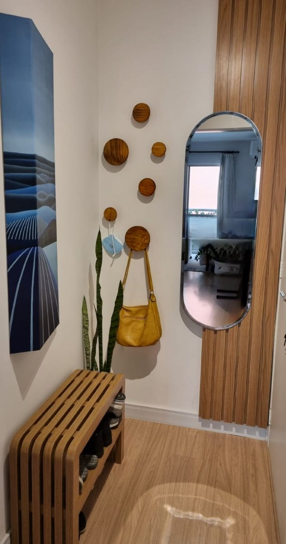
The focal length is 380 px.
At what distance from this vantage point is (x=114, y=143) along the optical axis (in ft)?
7.45

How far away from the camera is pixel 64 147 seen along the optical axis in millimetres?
1851

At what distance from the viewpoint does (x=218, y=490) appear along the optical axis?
1927mm

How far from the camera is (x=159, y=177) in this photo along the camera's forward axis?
89.5 inches

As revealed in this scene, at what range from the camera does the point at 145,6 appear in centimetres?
214

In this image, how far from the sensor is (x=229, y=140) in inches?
84.4

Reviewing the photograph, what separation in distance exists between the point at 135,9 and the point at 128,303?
1.70 meters

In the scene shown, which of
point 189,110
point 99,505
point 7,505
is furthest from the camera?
point 189,110

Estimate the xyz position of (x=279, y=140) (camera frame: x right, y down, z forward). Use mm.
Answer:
(734, -705, 2051)

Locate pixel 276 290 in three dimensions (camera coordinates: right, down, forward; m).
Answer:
(0.76, 0.11, 2.19)

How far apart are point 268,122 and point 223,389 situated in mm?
1578

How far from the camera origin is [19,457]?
4.81 feet

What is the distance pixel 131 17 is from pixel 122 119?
55 centimetres

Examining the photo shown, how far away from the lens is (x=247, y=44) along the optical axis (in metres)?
2.04

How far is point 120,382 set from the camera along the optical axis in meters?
2.03

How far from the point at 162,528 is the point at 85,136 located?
1.98 meters

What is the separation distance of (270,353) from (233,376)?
10.6 inches

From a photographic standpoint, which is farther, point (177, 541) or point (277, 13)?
point (277, 13)

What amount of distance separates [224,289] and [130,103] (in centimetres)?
123

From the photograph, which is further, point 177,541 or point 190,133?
point 190,133

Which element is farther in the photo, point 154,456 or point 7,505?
point 154,456

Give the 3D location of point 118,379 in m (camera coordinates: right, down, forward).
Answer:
(-0.13, 0.57, 2.03)

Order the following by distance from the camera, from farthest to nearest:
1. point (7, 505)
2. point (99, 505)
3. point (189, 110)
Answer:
point (189, 110) → point (99, 505) → point (7, 505)
